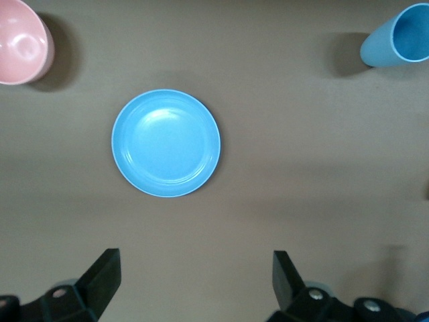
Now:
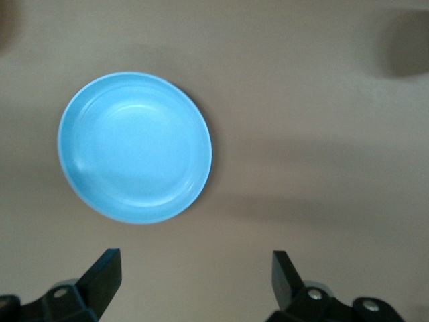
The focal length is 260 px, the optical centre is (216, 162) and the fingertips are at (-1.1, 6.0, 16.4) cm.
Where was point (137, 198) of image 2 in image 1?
[164, 180]
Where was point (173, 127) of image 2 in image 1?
[192, 126]
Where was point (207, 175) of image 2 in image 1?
[217, 160]
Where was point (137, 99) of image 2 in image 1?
[165, 108]
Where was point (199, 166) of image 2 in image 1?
[211, 153]
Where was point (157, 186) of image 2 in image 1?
[179, 170]
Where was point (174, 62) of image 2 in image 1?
[189, 80]
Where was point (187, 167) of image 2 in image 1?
[202, 155]
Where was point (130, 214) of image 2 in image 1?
[159, 191]
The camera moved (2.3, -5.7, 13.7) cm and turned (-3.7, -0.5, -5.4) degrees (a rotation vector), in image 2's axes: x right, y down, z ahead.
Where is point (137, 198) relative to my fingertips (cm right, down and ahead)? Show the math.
Match in image 1: (164, 180)
Lens distortion: small
With the camera's turn undone = (164, 180) rotated by (3.7, 0.5, 5.4) degrees = (166, 158)
Shift in y = 158 - 198 = -40 px
Pixels from centre = 158 - 162 = -4 px
Depth = (focal length * move down - pixels from centre * move ahead) / shift = (260 * (-5.7) - (-4) * 13.7) / (-40) = (-1482 - (-54.8)) / (-40) = -1427.2 / (-40) = 35.7 cm
Right of the camera = (x - centre x) * depth / focal length = (137 - 216) * 35.7 / 260 = -10.8 cm
Down from the camera = (y - centre y) * depth / focal length = (198 - 162) * 35.7 / 260 = 4.9 cm
From the fingertips = (right, down, depth) - fingertips = (-10.8, 4.9, 35.7) - (-1.1, 6.0, 16.4) = (-9.7, -1.1, 19.3) cm
Between the fingers? no
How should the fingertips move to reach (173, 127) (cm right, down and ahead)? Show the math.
Match in image 1: (192, 126)
Lens distortion: small
With the camera's turn undone = (192, 126) rotated by (3.7, 0.5, 5.4) degrees = (198, 107)
Shift in x = 198 - 173 = 25 px
Pixels from centre = 198 - 216 = -18 px
Depth = (focal length * move right - pixels from centre * move ahead) / shift = (260 * 2.3 - (-18) * 13.7) / 25 = (598 - (-246.6)) / 25 = 844.6 / 25 = 33.8 cm
Right of the camera = (x - centre x) * depth / focal length = (173 - 216) * 33.8 / 260 = -5.6 cm
Down from the camera = (y - centre y) * depth / focal length = (127 - 162) * 33.8 / 260 = -4.5 cm
From the fingertips = (right, down, depth) - fingertips = (-5.6, -4.5, 33.8) - (-1.1, 6.0, 16.4) = (-4.5, -10.5, 17.4) cm
Between the fingers? no
